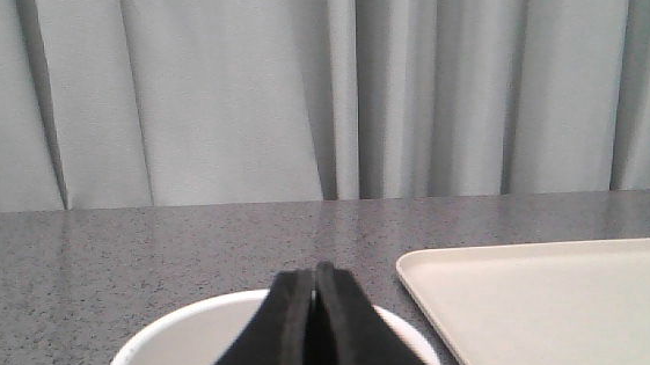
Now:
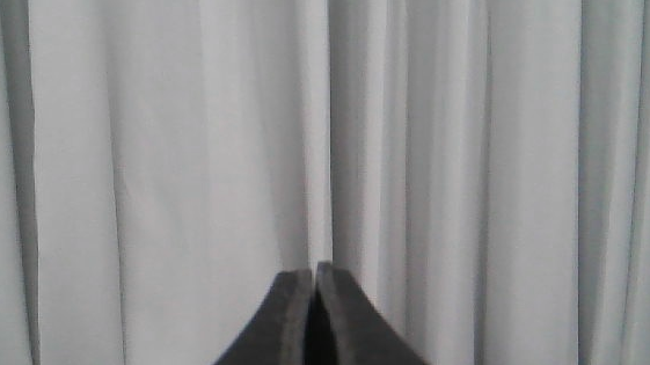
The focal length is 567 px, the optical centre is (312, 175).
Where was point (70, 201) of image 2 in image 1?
[73, 8]
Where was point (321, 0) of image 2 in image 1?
out of view
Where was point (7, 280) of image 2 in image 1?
[20, 96]
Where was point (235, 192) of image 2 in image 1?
[251, 0]
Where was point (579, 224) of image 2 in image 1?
[626, 34]
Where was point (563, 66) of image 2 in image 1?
out of view
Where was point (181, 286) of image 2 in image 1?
[199, 104]
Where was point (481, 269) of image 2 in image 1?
[514, 86]
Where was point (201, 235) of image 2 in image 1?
[216, 49]
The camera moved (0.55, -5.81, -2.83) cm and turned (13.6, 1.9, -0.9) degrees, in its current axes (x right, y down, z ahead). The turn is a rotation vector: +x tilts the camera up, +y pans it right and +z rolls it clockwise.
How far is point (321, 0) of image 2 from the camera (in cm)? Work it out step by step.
In image 1: out of view, so can't triangulate
Estimated depth ≈ 65.4 cm
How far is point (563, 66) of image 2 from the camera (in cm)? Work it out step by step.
In image 1: out of view, so can't triangulate
Estimated depth ≈ 70.0 cm
